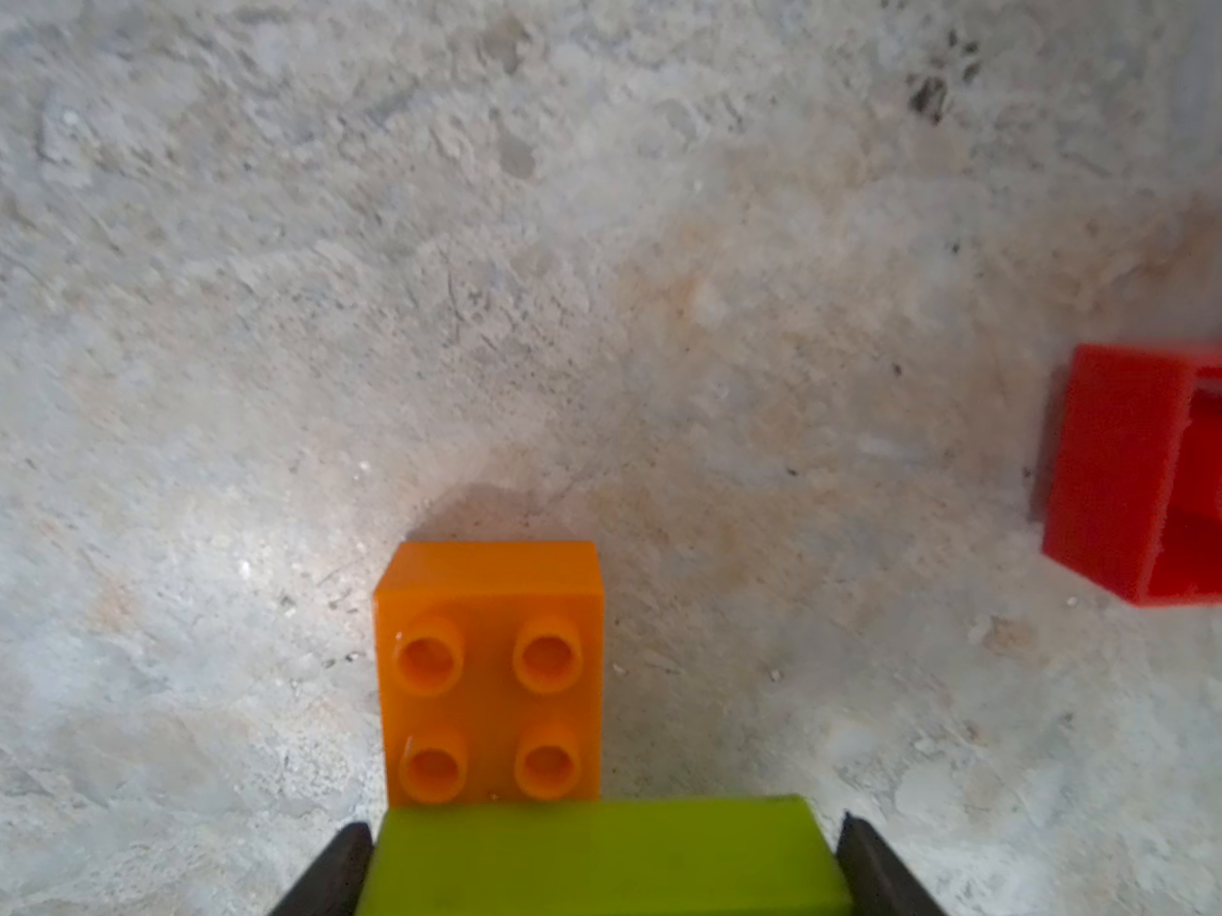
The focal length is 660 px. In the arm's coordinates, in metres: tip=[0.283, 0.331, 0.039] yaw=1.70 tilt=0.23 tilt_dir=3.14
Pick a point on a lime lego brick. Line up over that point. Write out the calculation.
Lime lego brick: at (596, 911)
Spot straight below the gripper: (598, 849)
Gap right in the picture ≈ -0.001 m
Gap up in the picture ≈ 0.008 m (measured parallel to the ground, though from here the point appears below the landing spot)
Picture right, in the arm's axes = (cos(yaw), sin(yaw)) = (cos(1.70), sin(1.70)) = (-0.129, 0.992)
Picture up, in the arm's axes = (-sin(yaw), cos(yaw)) = (-0.992, -0.129)
Move = gap right · picture right + gap up · picture up = -0.001 · (-0.129, 0.992) + 0.008 · (-0.992, -0.129) = (-0.008, -0.002) m
Goal = tip + move = (0.283, 0.331) + (-0.008, -0.002) = (0.275, 0.329) m
Distance to move = √((-0.008)² + (-0.002)²) = 0.008 m
Lined up already (within 0.02 m)? 0.008 < 0.02, so yes
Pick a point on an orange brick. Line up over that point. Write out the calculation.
Orange brick: at (490, 667)
Spot straight below the gripper: (598, 849)
Gap right in the picture ≈ -0.016 m
Gap up in the picture ≈ 0.027 m
Picture right, in the arm's axes = (cos(yaw), sin(yaw)) = (cos(1.70), sin(1.70)) = (-0.129, 0.992)
Picture up, in the arm's axes = (-sin(yaw), cos(yaw)) = (-0.992, -0.129)
Move = gap right · picture right + gap up · picture up = -0.016 · (-0.129, 0.992) + 0.027 · (-0.992, -0.129) = (-0.025, -0.019) m
Goal = tip + move = (0.283, 0.331) + (-0.025, -0.019) = (0.258, 0.312) m
Distance to move = √((-0.025)² + (-0.019)²) = 0.031 m
Lined up already (within 0.02 m)? 0.031 ≥ 0.02, so no
